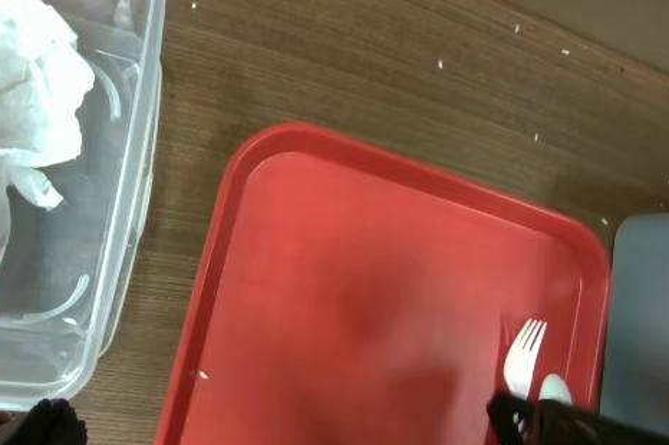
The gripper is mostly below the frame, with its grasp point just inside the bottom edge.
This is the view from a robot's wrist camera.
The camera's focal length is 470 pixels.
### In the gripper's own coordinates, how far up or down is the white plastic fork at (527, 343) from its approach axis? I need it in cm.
Move 13.2 cm down.

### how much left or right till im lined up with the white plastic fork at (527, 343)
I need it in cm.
It comes to 16.2 cm right.

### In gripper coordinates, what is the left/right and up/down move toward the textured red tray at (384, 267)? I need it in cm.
Move 5.2 cm right and 6.9 cm down.

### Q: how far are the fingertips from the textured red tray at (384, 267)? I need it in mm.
Something like 223 mm.

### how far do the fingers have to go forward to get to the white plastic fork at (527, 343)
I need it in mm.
Around 207 mm to go.

